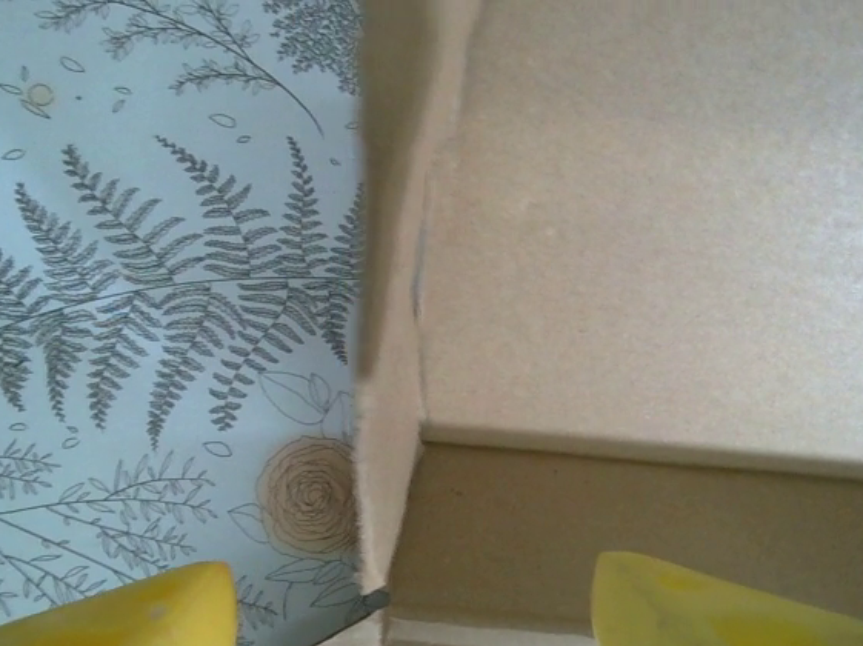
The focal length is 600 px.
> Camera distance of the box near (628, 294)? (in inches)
roughly 8.1 inches
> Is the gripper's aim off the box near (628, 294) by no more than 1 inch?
no
